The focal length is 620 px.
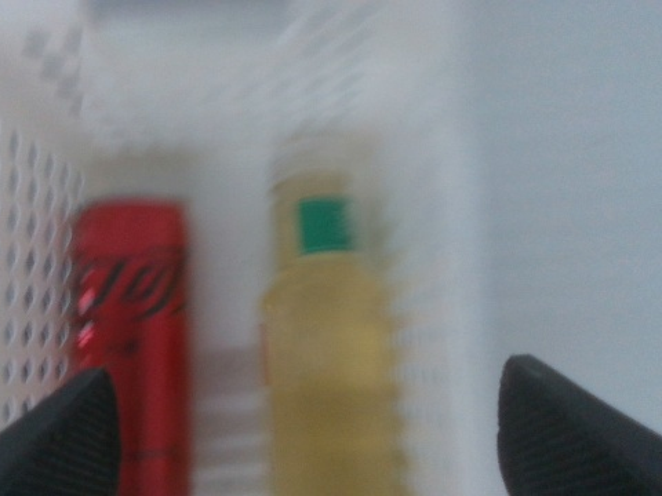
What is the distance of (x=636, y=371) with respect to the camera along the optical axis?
0.330m

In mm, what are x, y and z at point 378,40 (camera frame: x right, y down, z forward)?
(19, -82, 249)

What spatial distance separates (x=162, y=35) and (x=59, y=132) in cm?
8.0

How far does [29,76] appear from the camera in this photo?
0.245 meters

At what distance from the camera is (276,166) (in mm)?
311

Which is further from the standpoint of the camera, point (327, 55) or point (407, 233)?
point (407, 233)

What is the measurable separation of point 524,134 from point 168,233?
0.201m

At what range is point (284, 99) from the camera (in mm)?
286

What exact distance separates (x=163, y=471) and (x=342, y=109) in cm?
17.9

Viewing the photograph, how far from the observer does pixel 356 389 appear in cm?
24.9

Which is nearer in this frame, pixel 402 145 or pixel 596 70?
pixel 402 145

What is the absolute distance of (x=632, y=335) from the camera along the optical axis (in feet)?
1.093

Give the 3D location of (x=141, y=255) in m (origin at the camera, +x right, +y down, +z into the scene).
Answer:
(-0.081, 0.003, 0.261)

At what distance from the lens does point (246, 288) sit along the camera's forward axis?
11.66 inches

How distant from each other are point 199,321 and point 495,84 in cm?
20.7

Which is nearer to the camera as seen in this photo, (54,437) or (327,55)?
(54,437)

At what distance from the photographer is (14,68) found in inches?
9.45
